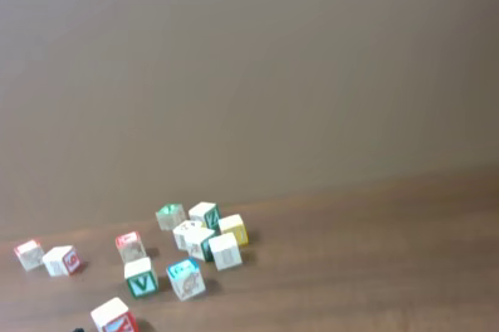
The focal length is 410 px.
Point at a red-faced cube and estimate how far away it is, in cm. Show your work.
Pixel: (60, 260)
Opposite edges: (48, 268), (76, 254)
Span in the image = √((76 - 48)² + (268 - 254)²) = 31 px
Actual span ≈ 3.9 cm
Distance from the camera = focal length × actual span / span in the image = 410 × 3.9 / 31 = 51.6 cm
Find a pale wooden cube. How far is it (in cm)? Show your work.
Pixel: (223, 244)
Opposite edges: (221, 236), (230, 267)
Span in the image = √((230 - 221)² + (267 - 236)²) = 32 px
Actual span ≈ 3.9 cm
Distance from the camera = focal length × actual span / span in the image = 410 × 3.9 / 32 = 50.0 cm
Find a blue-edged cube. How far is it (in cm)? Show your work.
Pixel: (184, 274)
Opposite edges: (180, 263), (193, 294)
Span in the image = √((193 - 180)² + (294 - 263)²) = 34 px
Actual span ≈ 3.7 cm
Distance from the camera = focal length × actual span / span in the image = 410 × 3.7 / 34 = 44.6 cm
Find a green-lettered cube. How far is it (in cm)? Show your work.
Pixel: (140, 273)
Opposite edges: (135, 260), (146, 295)
Span in the image = √((146 - 135)² + (295 - 260)²) = 37 px
Actual span ≈ 4.1 cm
Distance from the camera = focal length × actual span / span in the image = 410 × 4.1 / 37 = 45.4 cm
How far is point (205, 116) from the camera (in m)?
0.594
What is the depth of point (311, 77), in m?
0.564
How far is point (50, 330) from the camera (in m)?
0.431
